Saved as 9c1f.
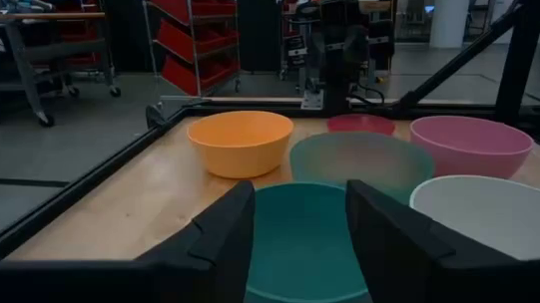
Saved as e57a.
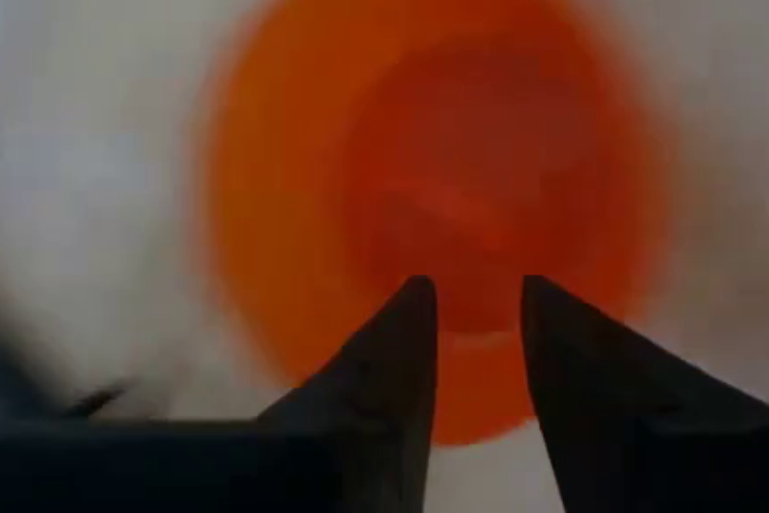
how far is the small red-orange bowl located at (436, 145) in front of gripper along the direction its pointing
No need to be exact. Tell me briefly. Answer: Looks like 3 in.
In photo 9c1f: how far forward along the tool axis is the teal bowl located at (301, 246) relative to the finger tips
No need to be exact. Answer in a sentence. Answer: That'd be 7 in.
